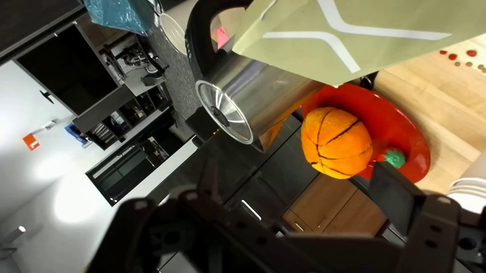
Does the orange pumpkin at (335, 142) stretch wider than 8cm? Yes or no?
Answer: yes
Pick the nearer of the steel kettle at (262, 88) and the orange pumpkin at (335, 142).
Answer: It looks like the steel kettle is nearer.
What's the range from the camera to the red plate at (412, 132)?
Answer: Approximately 45.2cm.
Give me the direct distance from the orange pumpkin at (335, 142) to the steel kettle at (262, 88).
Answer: 20.3cm or so.
